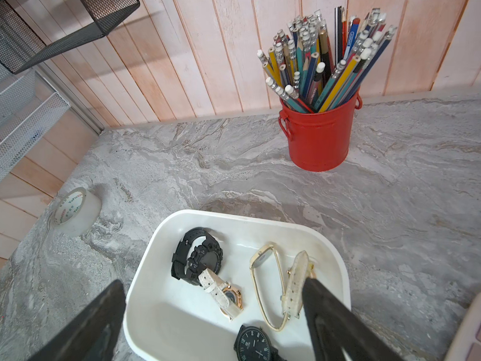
(1) Determine the physical width of the chunky black watch at (206, 255). Give it in cm. Leave out the unit.
Solution: 7.4
(2) Camera distance of the chunky black watch at (206, 255) (cm)? Leave out the unit.
Solution: 28.3
